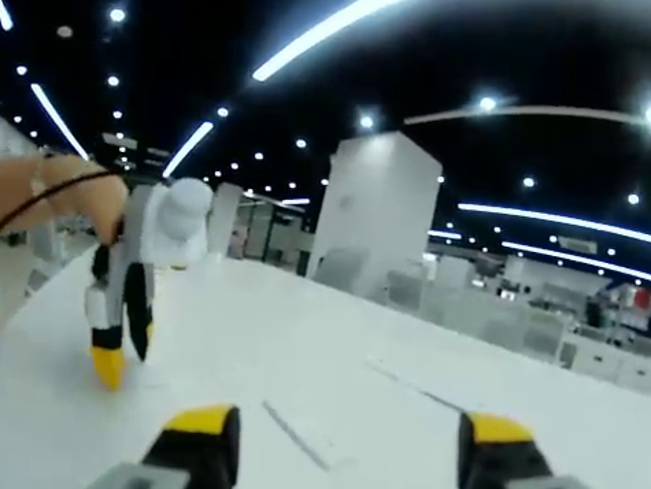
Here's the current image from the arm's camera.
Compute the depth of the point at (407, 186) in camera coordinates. Approximately 3.39 metres
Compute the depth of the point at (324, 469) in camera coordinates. Approximately 0.18 metres
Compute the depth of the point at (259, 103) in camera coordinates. Approximately 3.42 metres
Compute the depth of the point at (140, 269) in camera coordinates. Approximately 0.23 metres
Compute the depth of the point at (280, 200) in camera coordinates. Approximately 5.58 metres
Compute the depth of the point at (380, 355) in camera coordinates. Approximately 0.52 metres
